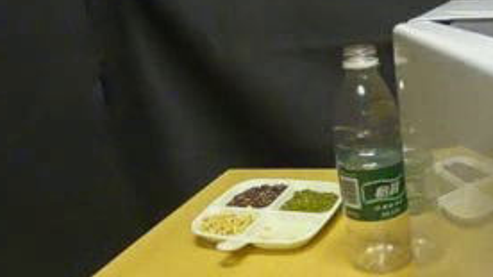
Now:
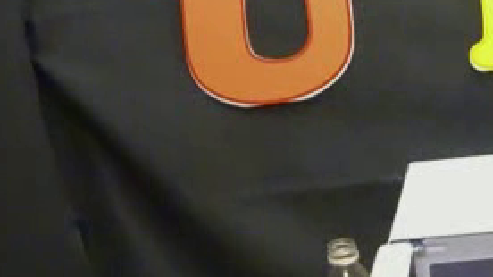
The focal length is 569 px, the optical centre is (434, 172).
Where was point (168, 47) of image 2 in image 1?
out of view
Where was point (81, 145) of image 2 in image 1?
[114, 1]
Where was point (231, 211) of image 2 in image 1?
[260, 69]
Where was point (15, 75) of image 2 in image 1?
out of view
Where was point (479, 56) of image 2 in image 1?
out of view
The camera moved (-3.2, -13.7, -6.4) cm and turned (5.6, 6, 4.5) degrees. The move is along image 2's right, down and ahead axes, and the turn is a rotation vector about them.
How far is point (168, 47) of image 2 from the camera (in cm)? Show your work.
Match in image 1: out of view, so can't triangulate
Depth by eye: about 77.7 cm
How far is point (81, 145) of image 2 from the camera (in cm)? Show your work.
Match in image 1: (114, 1)
Lens distortion: too large to triangulate
Depth by eye: about 77.4 cm
